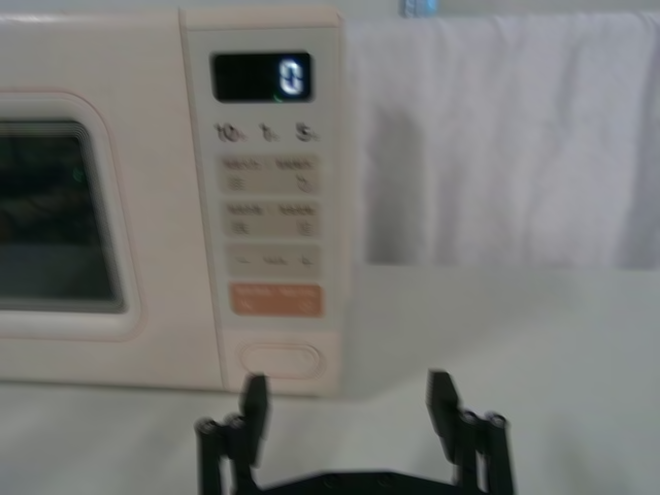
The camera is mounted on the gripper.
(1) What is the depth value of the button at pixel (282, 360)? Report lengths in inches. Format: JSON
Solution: {"answer_in": 10.9}
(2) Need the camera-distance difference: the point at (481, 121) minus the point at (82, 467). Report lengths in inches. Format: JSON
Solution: {"answer_in": 11.9}
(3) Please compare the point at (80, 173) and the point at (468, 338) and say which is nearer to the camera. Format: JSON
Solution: {"answer": "point at (80, 173)"}
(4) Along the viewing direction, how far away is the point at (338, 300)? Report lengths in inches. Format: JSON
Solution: {"answer_in": 10.2}
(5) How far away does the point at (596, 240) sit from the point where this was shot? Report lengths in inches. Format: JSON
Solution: {"answer_in": 23.3}
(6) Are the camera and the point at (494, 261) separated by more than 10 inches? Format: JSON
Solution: {"answer": true}
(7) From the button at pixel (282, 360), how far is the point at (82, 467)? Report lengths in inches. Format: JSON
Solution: {"answer_in": 5.3}
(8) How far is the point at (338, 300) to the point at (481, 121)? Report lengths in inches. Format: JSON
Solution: {"answer_in": 16.0}
